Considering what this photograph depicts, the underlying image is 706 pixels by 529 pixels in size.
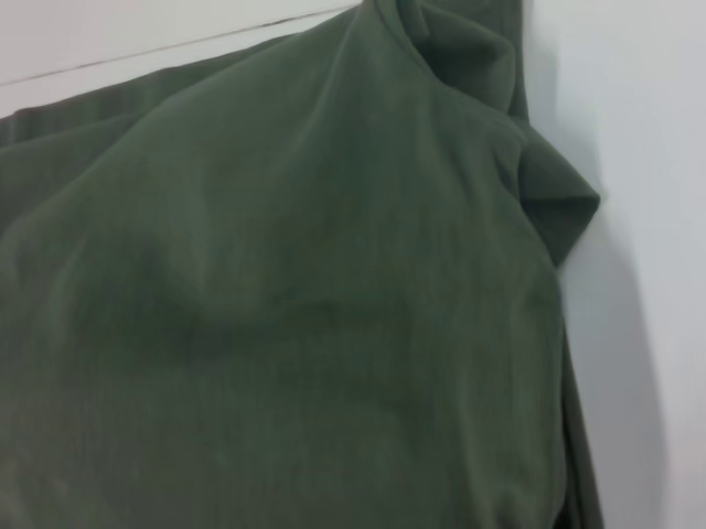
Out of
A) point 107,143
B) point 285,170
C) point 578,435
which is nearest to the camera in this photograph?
point 578,435

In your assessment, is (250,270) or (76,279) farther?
(76,279)

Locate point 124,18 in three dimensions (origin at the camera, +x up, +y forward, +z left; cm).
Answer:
(13.0, 35.3, 12.3)

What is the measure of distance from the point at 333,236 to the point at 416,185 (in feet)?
0.109

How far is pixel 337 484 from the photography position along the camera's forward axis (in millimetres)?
212

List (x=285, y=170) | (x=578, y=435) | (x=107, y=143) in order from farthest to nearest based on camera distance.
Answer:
(x=107, y=143) > (x=285, y=170) > (x=578, y=435)

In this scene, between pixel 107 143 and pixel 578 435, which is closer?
pixel 578 435

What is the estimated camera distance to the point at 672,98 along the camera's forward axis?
237 millimetres

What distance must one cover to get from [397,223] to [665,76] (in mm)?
111

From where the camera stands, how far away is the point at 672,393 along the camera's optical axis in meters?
0.202

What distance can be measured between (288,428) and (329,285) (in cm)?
4.9

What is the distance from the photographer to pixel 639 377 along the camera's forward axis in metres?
0.207

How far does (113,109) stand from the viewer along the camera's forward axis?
1.079ft

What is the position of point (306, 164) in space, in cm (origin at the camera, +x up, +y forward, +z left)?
(3.6, 23.3, 1.9)

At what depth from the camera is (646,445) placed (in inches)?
7.84

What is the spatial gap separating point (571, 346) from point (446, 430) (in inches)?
1.96

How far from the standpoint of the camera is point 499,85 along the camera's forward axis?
0.242m

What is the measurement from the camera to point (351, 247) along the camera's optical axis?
0.745 ft

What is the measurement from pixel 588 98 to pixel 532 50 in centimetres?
3.2

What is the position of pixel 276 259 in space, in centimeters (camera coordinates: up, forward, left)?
(0.3, 23.4, 2.9)

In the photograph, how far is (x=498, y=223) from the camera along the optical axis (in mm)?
215

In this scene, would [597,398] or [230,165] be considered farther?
[230,165]

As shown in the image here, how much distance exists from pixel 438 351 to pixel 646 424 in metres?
0.065
